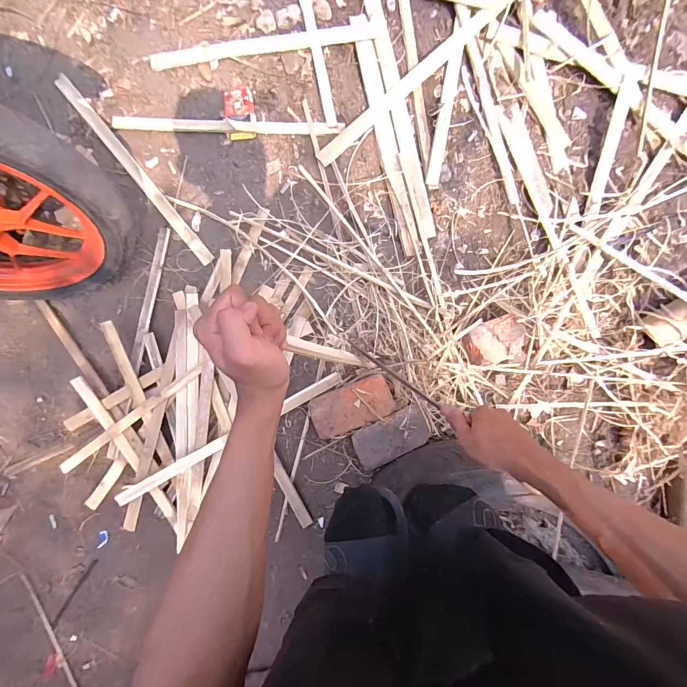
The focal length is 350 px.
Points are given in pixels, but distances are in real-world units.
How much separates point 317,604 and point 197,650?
0.11 m

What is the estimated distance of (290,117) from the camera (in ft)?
2.60

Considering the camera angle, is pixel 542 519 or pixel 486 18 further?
pixel 486 18

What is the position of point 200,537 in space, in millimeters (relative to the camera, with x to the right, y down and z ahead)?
(-115, 155, 282)

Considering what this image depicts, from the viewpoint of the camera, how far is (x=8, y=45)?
83.4 cm

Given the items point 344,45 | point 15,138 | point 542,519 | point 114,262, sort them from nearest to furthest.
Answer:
1. point 15,138
2. point 542,519
3. point 114,262
4. point 344,45

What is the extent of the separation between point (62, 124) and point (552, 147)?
1116 millimetres

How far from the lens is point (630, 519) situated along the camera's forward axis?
1.105ft

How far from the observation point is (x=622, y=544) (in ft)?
1.11

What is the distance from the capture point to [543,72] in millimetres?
756

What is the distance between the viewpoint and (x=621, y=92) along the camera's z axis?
734mm

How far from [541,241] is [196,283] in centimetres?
77.0

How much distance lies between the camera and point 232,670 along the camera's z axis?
279 mm

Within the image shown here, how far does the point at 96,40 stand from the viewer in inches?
32.48

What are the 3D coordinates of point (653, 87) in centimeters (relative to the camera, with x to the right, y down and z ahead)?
(65.8, -54.3, 74.9)

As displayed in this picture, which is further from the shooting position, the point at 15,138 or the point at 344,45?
the point at 344,45

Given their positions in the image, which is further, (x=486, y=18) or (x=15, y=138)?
(x=486, y=18)

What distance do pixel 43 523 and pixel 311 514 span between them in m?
0.63

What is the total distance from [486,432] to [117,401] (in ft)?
2.46

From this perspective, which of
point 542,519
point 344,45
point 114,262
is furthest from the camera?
point 344,45

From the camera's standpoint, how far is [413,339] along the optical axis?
760 mm

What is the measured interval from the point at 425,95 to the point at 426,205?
0.25m

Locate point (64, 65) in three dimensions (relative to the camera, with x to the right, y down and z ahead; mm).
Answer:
(-656, -654, 829)
